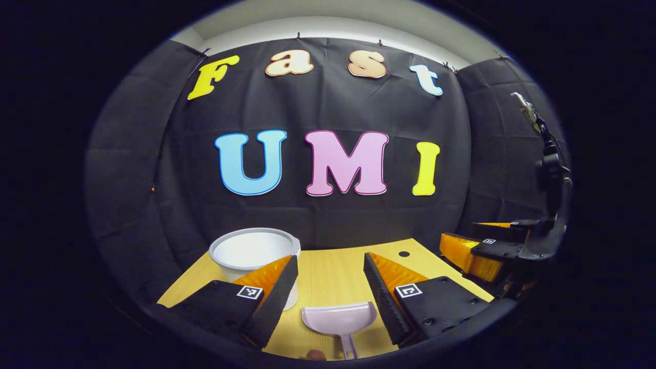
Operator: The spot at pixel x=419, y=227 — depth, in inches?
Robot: About 23.9 in
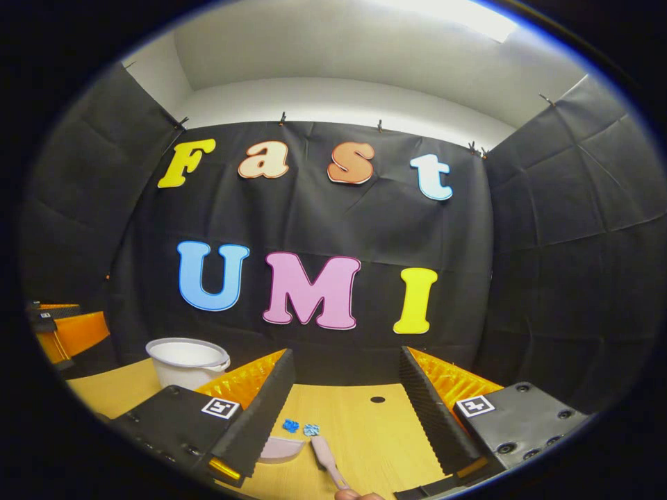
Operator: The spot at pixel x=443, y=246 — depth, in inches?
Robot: About 32.0 in
